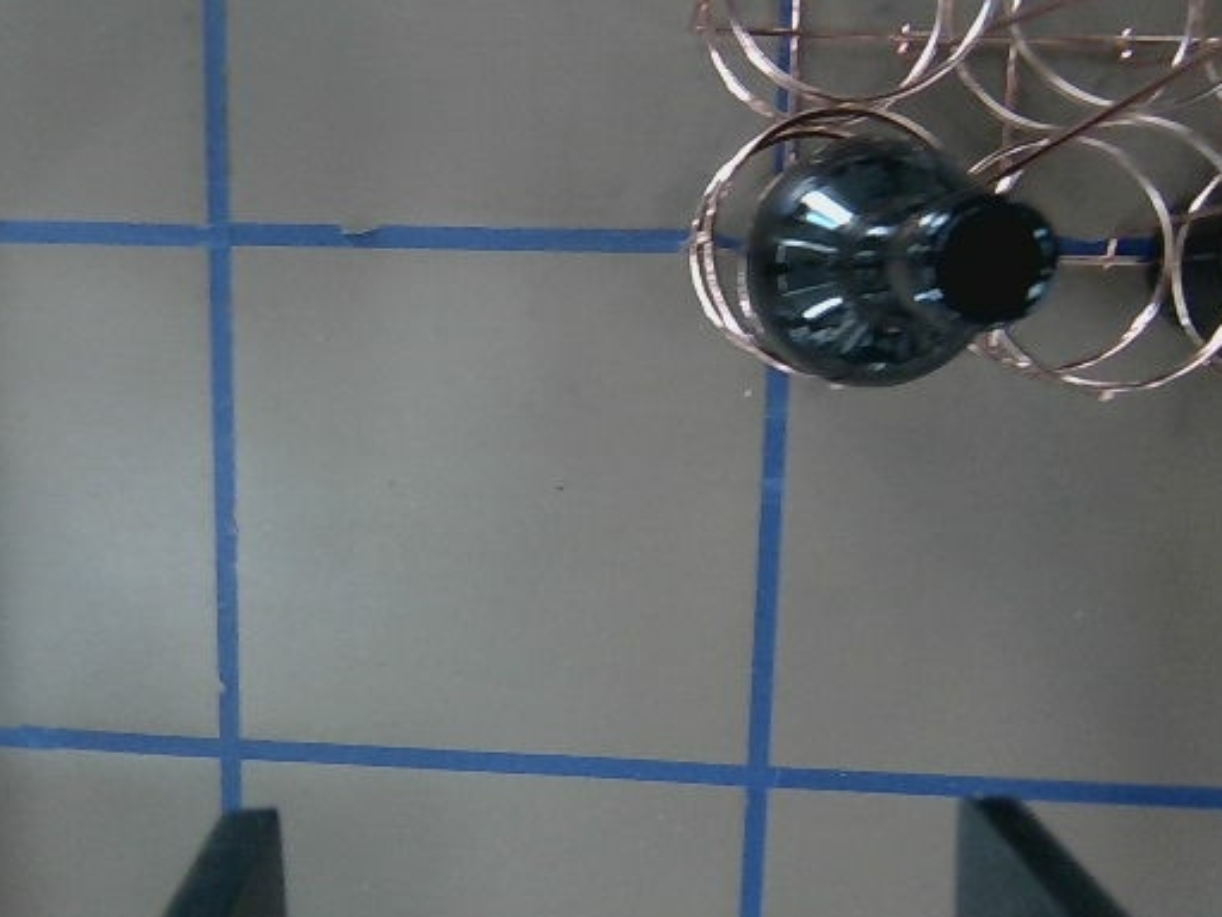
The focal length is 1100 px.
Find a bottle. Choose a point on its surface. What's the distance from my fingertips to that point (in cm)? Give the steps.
Where the fingertips would meet: at (614, 825), depth ≈ 16.0 cm
Bottle: at (884, 256), depth ≈ 25.5 cm
Forward = object depth − fingertip depth = 25.5 − 16.0 = 9.5 cm
Right of the fingertips ≈ 6.9 cm
Down from the fingertips ≈ -9.6 cm
Total distance = √(forward² + right² + down²) = √(9.5² + 6.9² + (-9.6)²) = 15.2 cm
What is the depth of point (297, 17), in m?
0.469
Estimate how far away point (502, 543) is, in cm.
49.5
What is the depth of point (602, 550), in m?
0.493
